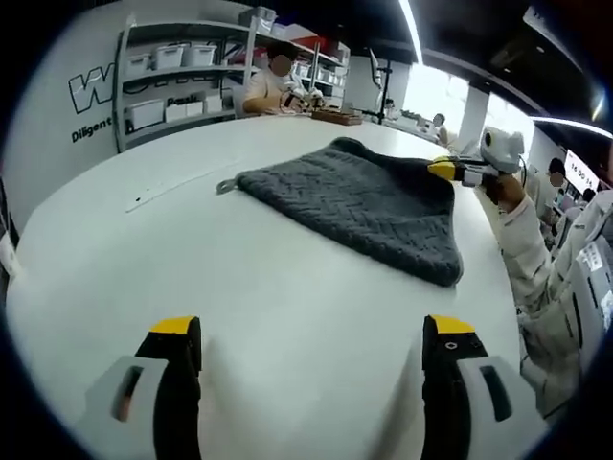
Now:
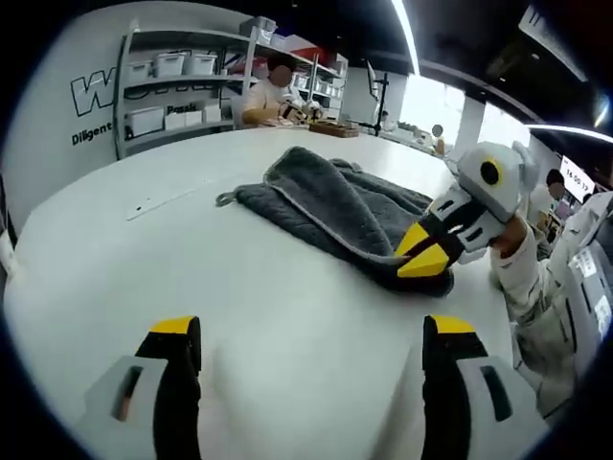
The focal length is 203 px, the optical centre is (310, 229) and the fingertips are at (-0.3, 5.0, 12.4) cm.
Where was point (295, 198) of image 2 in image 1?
[298, 184]
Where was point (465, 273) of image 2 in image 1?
[472, 262]
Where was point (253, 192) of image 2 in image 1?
[255, 177]
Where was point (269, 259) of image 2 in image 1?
[271, 246]
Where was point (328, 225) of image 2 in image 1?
[332, 211]
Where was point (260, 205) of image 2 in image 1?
[262, 191]
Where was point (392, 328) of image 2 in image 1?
[395, 316]
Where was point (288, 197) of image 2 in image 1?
[291, 183]
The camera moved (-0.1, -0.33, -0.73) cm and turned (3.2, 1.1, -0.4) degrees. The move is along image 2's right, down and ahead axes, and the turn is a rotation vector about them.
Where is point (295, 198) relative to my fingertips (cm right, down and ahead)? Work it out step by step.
In image 1: (298, 184)
Lens distortion: small
Corrected for the turn = (298, 184) rotated by (-3.2, -1.1, 0.4) degrees = (295, 196)
Shift in y = 196 − 198 = -2 px, too small to triangulate
Estimated depth ≈ 30.4 cm
Right of the camera = (x − centre x) × depth / focal length = (295 − 310) × 30.4 / 203 = -2.2 cm
Down from the camera = (y − centre y) × depth / focal length = (198 − 229) × 30.4 / 203 = -4.6 cm
Offset = (right, down, depth) − fingertips = (-2.2, -4.6, 30.4) − (-0.3, 5.0, 12.4) = (-1.9, -9.6, 18.0) cm
Would closing now pinch that exact spot? no
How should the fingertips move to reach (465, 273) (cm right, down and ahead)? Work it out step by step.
In image 1: (472, 262)
Lens distortion: too large to triangulate
Estimated depth ≈ 22.4 cm
Right of the camera ≈ 22.3 cm
Down from the camera ≈ 6.3 cm
Offset = (right, down, depth) − fingertips = (22.3, 6.3, 22.4) − (-0.3, 5.0, 12.4) = (22.6, 1.3, 10.0) cm
Would closing now pinch that exact spot? no
